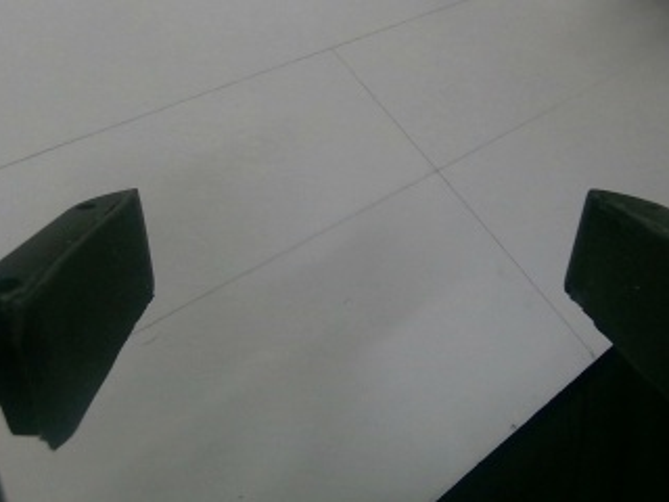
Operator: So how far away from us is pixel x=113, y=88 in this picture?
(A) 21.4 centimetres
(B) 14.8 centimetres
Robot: (A)
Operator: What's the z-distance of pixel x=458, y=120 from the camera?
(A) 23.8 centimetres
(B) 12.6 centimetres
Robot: (A)
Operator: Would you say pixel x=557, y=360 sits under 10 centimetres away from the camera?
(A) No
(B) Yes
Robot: (A)
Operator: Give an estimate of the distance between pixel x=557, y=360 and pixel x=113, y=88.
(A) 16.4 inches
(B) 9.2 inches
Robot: (B)
